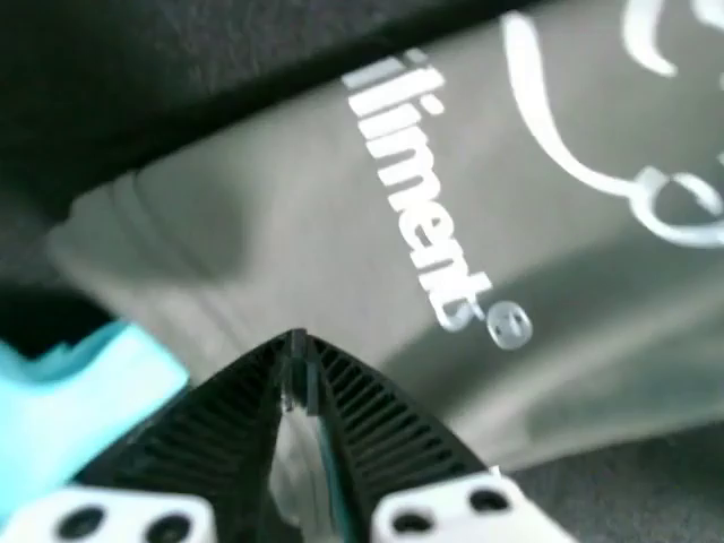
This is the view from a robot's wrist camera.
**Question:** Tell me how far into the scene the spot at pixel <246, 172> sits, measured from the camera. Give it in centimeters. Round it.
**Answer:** roughly 15 cm

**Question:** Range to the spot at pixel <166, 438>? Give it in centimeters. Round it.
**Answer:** roughly 9 cm

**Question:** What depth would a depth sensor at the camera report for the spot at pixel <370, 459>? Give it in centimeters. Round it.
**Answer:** roughly 8 cm

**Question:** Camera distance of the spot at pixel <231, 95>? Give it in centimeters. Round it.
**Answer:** roughly 16 cm

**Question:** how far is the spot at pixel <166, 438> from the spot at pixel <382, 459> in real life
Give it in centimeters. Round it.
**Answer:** roughly 4 cm

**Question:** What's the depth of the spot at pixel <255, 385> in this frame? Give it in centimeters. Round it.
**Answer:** roughly 10 cm

